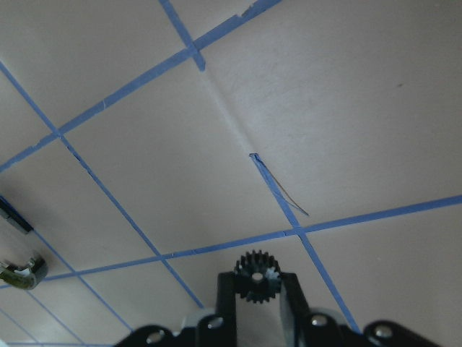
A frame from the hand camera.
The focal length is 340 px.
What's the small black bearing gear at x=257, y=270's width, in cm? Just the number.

1.9

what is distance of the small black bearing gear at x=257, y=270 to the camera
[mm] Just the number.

149

